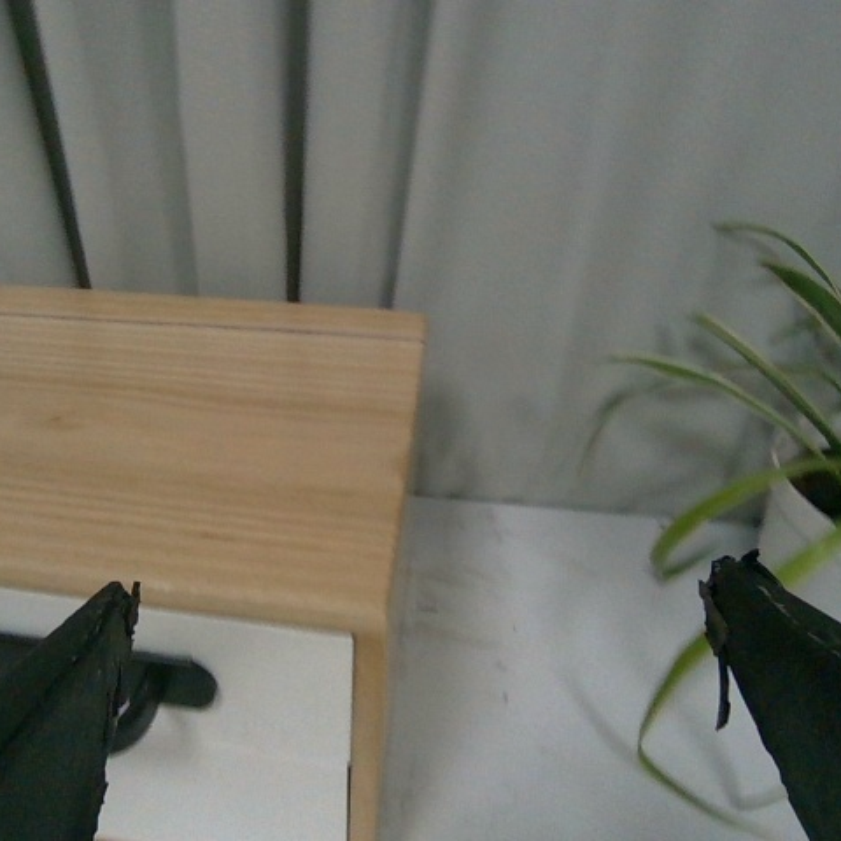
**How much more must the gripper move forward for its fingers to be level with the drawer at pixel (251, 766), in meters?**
0.109 meters

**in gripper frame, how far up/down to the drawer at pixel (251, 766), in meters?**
0.204 meters down

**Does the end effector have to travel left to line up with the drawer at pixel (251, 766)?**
yep

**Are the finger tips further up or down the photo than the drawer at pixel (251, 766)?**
up

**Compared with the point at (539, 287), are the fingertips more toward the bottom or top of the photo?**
bottom

